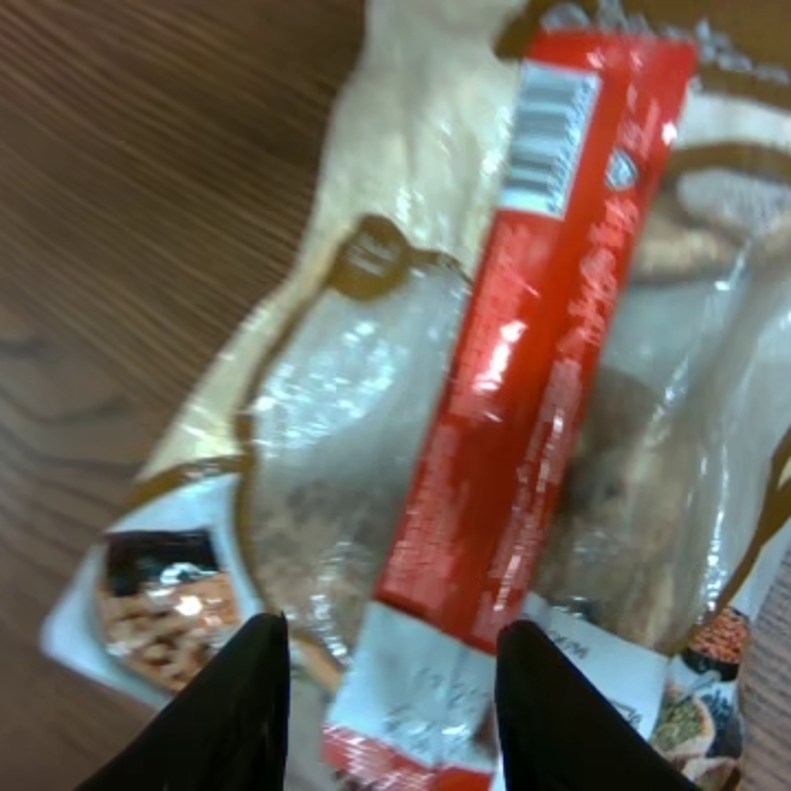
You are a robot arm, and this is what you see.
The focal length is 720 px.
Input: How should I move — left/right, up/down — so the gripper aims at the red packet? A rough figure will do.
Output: 0 centimetres to the right / 5 centimetres down
